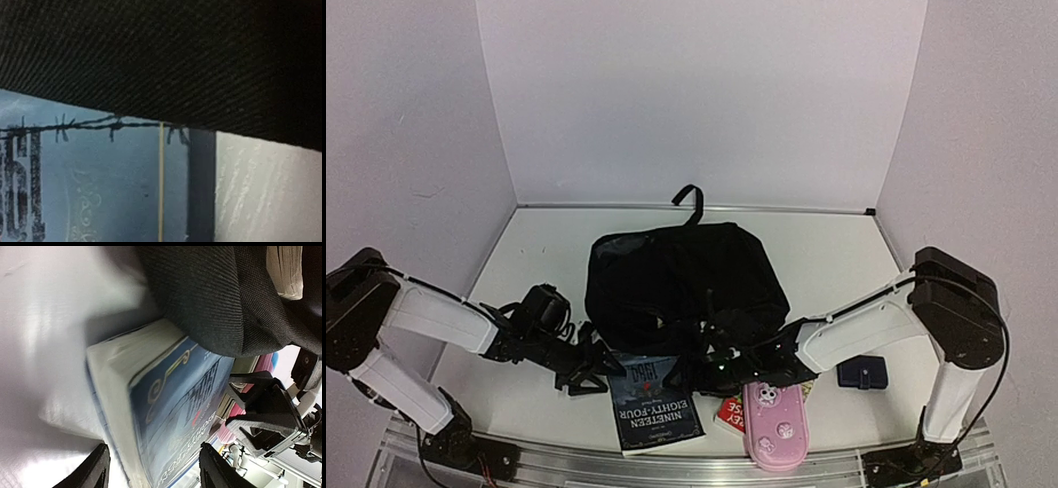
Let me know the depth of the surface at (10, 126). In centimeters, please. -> about 11.8 cm
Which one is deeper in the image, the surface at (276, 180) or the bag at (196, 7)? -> the surface at (276, 180)
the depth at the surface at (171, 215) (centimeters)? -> about 8.9 cm
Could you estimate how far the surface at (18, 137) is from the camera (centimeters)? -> about 11.6 cm
